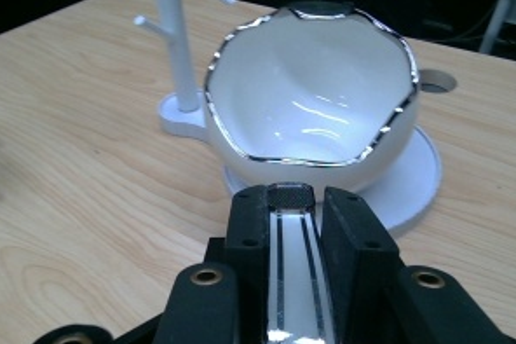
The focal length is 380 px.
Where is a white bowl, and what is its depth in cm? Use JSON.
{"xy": [312, 84], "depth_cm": 29.5}
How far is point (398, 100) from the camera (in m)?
0.241
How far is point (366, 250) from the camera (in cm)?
7.5
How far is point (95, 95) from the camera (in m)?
0.407
